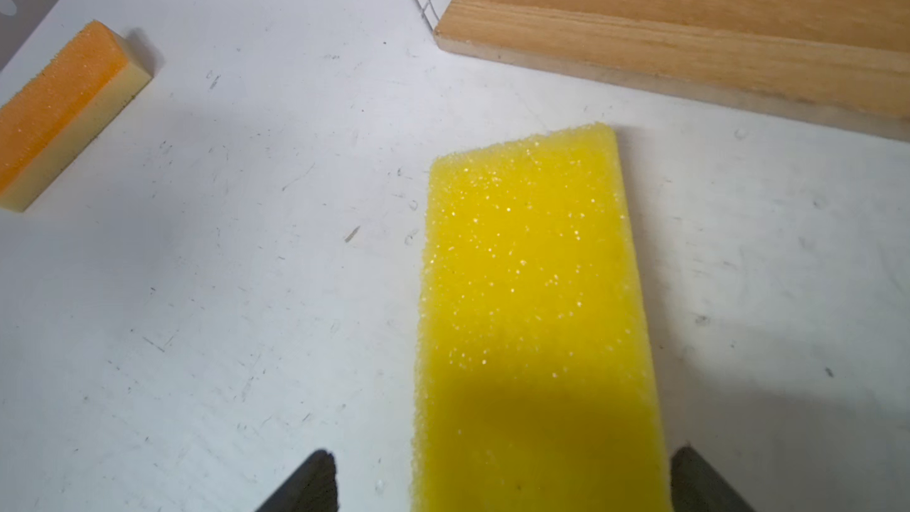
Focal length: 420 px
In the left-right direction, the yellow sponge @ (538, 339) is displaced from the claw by 0.011m to the right.
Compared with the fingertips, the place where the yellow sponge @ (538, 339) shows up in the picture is higher.
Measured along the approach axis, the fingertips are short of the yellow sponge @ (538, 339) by 0.028m.
